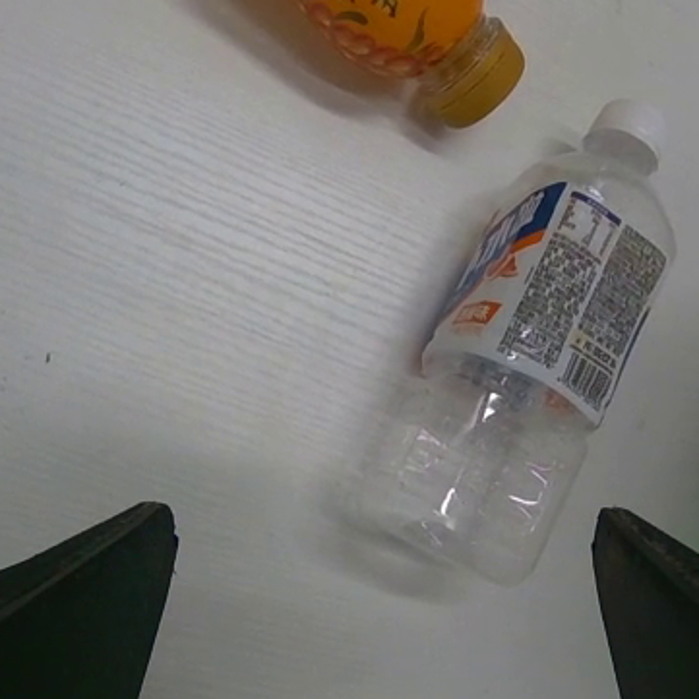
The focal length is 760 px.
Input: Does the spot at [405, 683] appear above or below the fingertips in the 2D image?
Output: The spot at [405, 683] appears below the fingertips in the 2D image.
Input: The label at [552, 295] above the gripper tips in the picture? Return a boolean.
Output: True.
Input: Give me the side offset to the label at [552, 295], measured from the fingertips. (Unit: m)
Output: Estimate: 0.055m to the right.
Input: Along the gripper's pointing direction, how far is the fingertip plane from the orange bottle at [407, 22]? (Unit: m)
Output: Roughly 0.187m ahead of the tips.
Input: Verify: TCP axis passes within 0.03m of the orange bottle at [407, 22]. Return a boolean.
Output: true
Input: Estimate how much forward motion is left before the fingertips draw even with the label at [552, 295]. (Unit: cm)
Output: Still 12.4cm.
